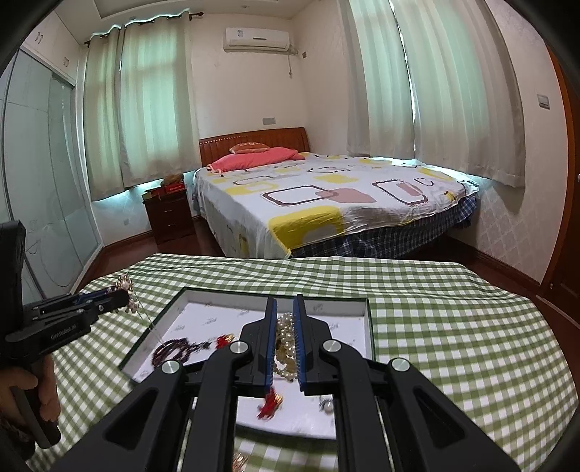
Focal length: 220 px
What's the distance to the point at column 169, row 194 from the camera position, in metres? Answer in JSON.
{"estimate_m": 1.910}
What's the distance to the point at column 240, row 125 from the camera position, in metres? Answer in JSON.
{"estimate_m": 2.335}
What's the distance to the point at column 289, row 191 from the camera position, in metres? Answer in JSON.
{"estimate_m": 0.833}
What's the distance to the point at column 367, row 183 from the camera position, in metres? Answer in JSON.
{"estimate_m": 0.923}
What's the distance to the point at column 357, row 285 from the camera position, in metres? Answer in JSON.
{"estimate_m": 0.431}
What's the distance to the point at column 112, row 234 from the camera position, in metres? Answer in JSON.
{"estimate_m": 2.043}
